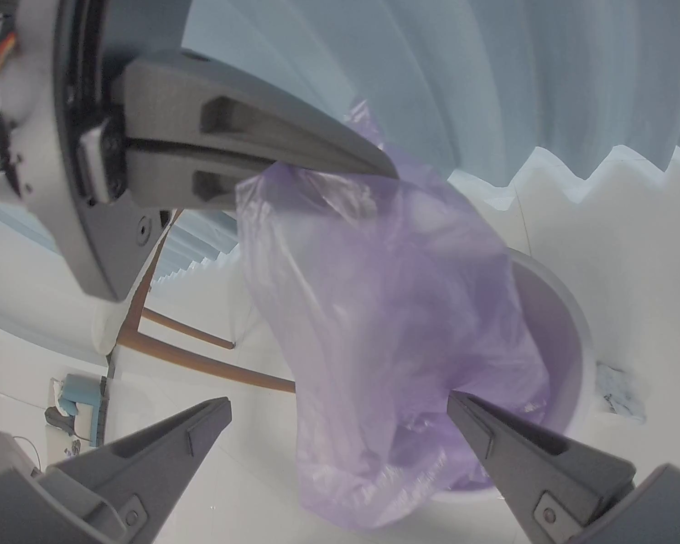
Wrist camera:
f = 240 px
[request] From this vantage point, how far off is the spot at (x=279, y=411)?
a. 115mm
b. 54mm
c. 532mm
d. 248mm
[reply] c
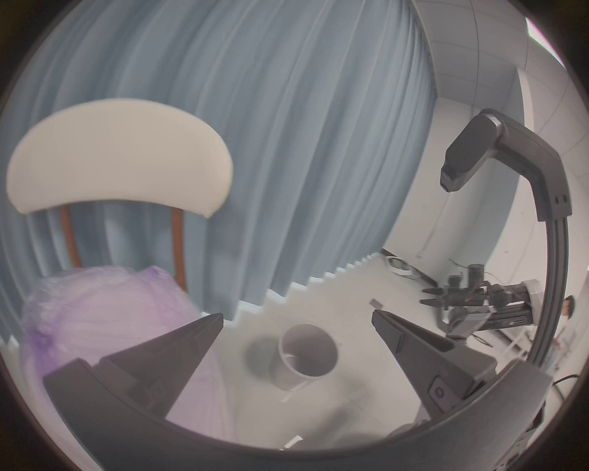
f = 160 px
[request] From this vantage point, how far off is the spot at (x=239, y=189)?
a. 740mm
b. 1280mm
c. 428mm
d. 247mm
[reply] c
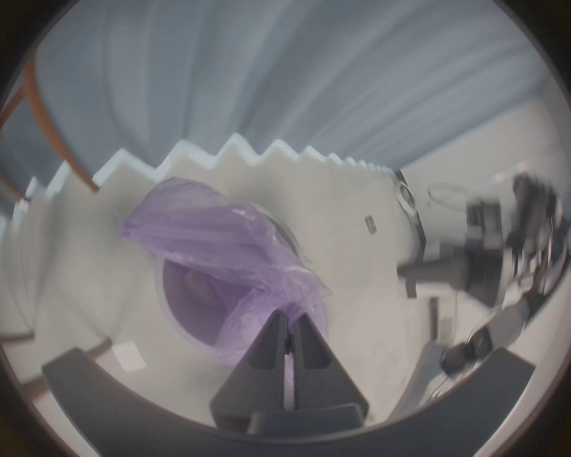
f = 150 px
[request] From this vantage point, how far off is the spot at (x=404, y=259)?
a. 2515mm
b. 1146mm
[reply] b
